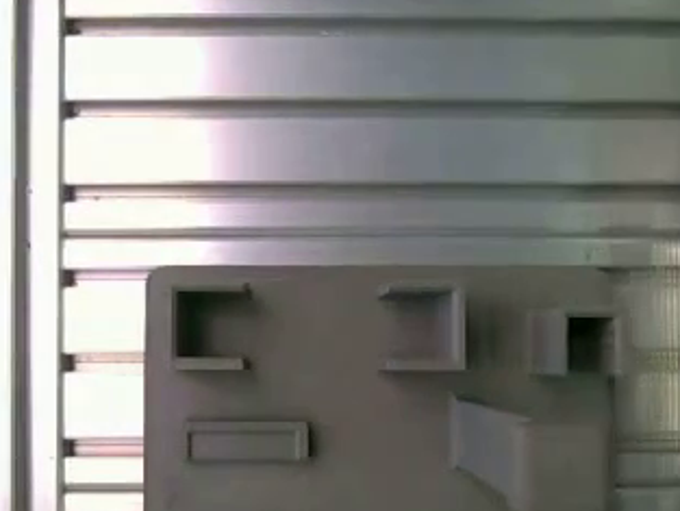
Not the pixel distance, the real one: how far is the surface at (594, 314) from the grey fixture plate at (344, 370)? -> Roughly 113 millimetres.
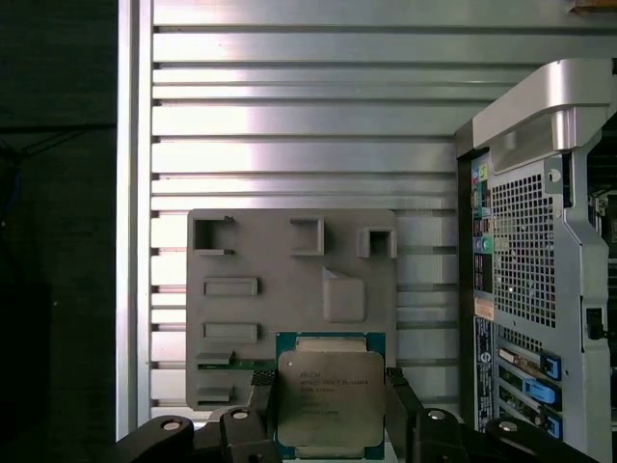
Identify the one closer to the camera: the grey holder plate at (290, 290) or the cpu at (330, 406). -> It looks like the cpu is nearer.
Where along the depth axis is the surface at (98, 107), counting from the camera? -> 1239 millimetres.
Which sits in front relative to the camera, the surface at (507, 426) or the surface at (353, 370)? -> The surface at (507, 426), it seems.
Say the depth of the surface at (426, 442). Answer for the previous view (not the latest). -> The depth is 396 millimetres.
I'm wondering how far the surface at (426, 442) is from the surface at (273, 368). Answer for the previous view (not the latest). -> Close to 79 millimetres.
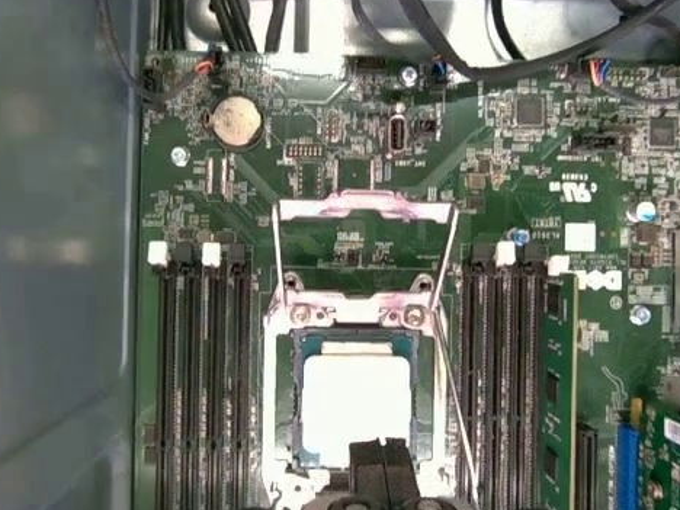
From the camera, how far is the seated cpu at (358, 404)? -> 233 millimetres from the camera.
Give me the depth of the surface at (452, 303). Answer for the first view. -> Looks like 365 millimetres.
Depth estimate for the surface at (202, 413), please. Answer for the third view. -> Close to 239 millimetres.
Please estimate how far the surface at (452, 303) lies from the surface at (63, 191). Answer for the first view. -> I'd say 189 millimetres.
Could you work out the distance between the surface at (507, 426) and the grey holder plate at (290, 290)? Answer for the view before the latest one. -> The distance is about 300 millimetres.
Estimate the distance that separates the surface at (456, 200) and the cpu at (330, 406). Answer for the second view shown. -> That's roughly 315 millimetres.
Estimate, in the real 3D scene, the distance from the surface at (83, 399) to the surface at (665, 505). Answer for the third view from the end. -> I get 280 millimetres.
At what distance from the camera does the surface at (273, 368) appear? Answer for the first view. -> Somewhere near 395 millimetres.
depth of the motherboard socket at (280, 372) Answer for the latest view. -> The camera is 239 millimetres from the motherboard socket at (280, 372).
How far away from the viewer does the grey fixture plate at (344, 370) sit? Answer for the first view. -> Estimated at 397 millimetres.
